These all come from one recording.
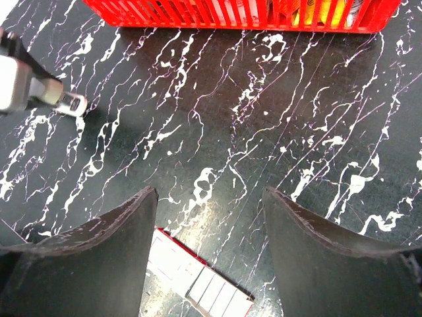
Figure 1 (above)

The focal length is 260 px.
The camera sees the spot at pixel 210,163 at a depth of 0.30 meters.
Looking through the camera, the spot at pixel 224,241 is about 0.27 meters away.
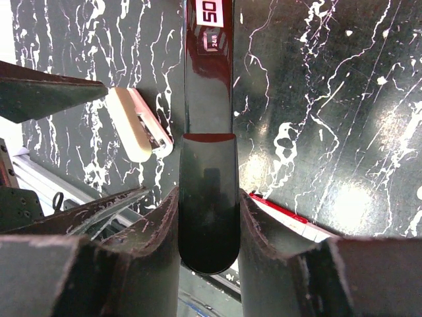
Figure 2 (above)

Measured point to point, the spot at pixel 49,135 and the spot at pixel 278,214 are 0.45 meters apart.
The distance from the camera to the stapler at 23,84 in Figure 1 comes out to 0.22 meters.
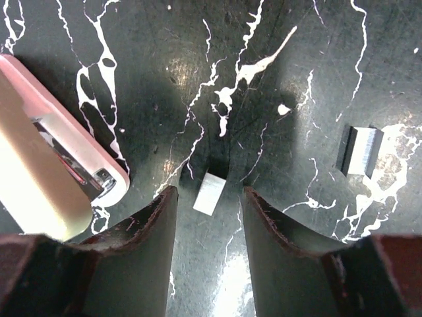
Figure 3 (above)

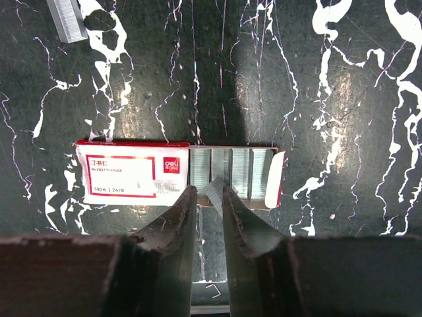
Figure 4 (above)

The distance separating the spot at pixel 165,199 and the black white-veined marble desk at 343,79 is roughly 0.13 meters.
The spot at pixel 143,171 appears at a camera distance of 0.16 meters.
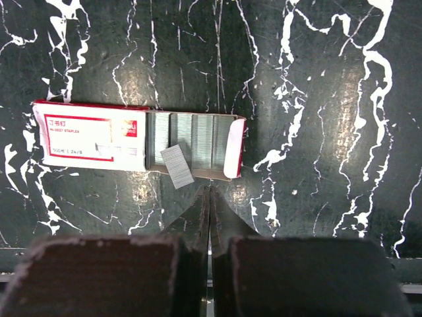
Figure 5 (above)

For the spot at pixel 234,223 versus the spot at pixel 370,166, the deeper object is the spot at pixel 370,166.
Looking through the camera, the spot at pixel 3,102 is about 0.16 meters away.
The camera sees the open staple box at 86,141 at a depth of 0.16 meters.
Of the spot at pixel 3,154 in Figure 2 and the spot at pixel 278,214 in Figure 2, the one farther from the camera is the spot at pixel 278,214 in Figure 2.
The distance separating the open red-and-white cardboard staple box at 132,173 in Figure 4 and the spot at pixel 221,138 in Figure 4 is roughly 0.06 meters.
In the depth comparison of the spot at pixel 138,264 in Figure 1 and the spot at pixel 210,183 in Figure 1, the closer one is the spot at pixel 138,264 in Figure 1.
